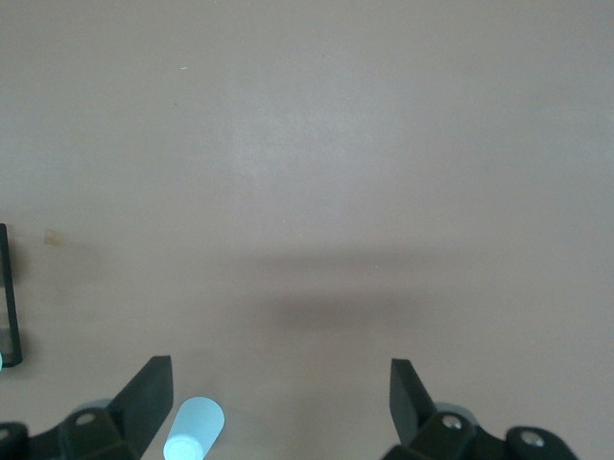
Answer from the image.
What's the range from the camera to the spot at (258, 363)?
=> Approx. 0.583 meters.
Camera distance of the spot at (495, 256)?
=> Approx. 0.555 meters.
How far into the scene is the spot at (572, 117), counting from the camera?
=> Approx. 0.528 meters.
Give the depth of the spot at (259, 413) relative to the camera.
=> Approx. 0.594 meters.
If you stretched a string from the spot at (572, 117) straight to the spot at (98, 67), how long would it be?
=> Approx. 0.686 meters.
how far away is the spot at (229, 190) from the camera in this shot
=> Approx. 0.549 meters.
